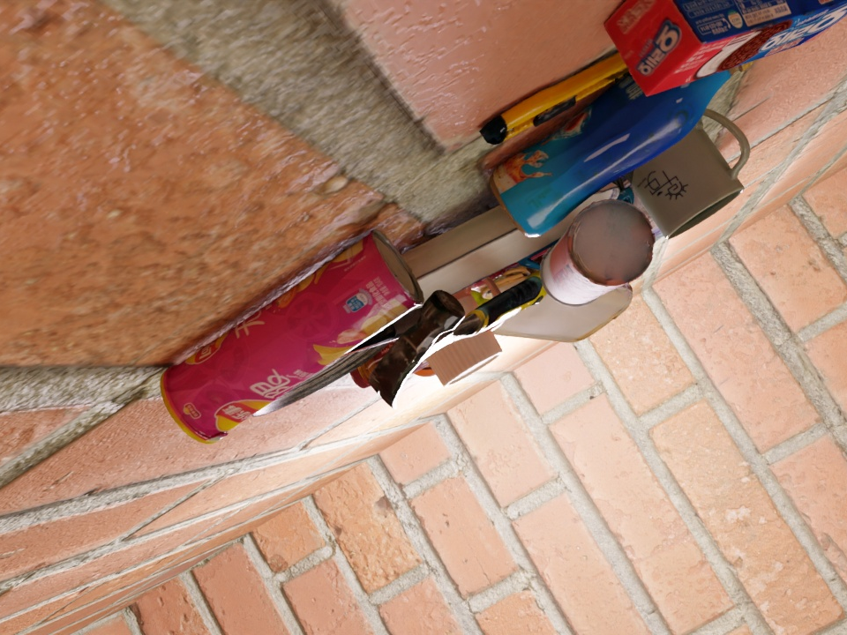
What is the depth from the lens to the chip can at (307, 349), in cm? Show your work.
Edges: (176, 422), (409, 266)
Physical span parallel to the image plane ≈ 22.1 cm
Apparent span = sqrt((409 - 176)^2 + (422 - 266)^2) = 280 px
Focal length ≈ 810 px
Distance = focal length * physical span / apparent span = 810 * 22.1 / 280 = 63.9 cm
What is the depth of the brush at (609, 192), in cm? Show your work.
Edges: (518, 264), (631, 186)
Physical span parallel to the image plane ≈ 14.6 cm
Apparent span = sqrt((631 - 518)^2 + (264 - 186)^2) = 137 px
Distance = focal length * physical span / apparent span = 810 * 14.6 / 137 = 86.3 cm
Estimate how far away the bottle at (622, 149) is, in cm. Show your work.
Edges: (512, 217), (729, 71)
Physical span parallel to the image plane ≈ 20.1 cm
Apparent span = sqrt((729 - 512)^2 + (217 - 71)^2) = 262 px
Distance = focal length * physical span / apparent span = 810 * 20.1 / 262 = 62.1 cm
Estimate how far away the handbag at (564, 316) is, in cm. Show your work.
Edges: (501, 325), (624, 310)
Physical span parallel to the image plane ≈ 14.9 cm
Apparent span = sqrt((624 - 501)^2 + (325 - 310)^2) = 124 px
Distance = focal length * physical span / apparent span = 810 * 14.9 / 124 = 97.3 cm
